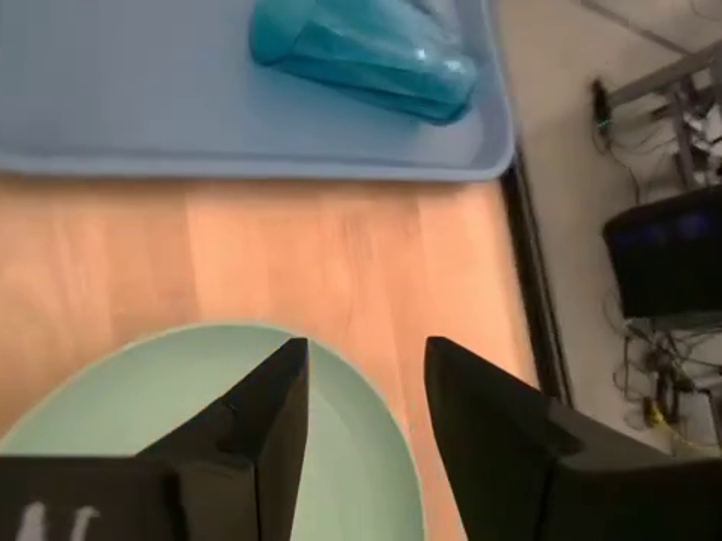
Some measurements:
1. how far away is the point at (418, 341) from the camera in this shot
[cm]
Maybe 35.7cm.
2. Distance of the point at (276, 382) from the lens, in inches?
3.1in or so.
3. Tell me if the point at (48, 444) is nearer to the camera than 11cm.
No
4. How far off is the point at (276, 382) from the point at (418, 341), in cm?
Roughly 28.5cm.
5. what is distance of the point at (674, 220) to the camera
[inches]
The point at (674, 220) sits about 88.1in away.
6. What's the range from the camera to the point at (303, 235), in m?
About 0.312m.
